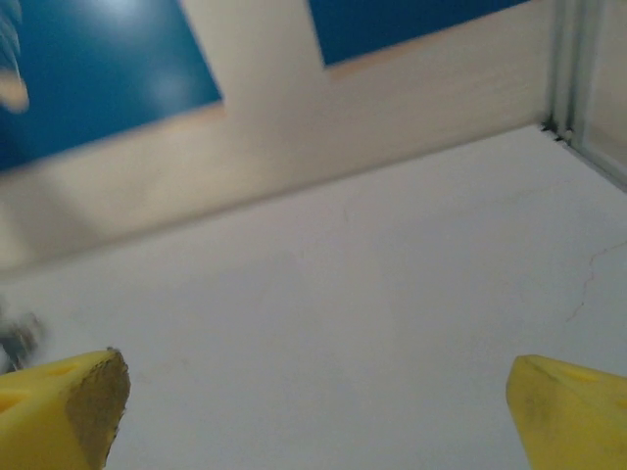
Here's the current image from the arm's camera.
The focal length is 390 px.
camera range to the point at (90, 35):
40.7 cm.
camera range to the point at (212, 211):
54.1 cm.
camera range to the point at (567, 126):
45.3 cm.
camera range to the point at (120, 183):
51.0 cm.
